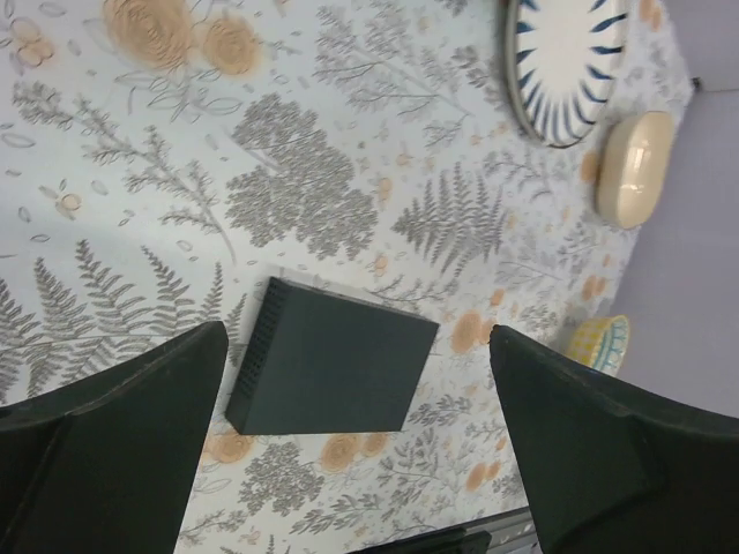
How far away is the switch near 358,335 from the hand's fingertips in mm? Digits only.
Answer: 178
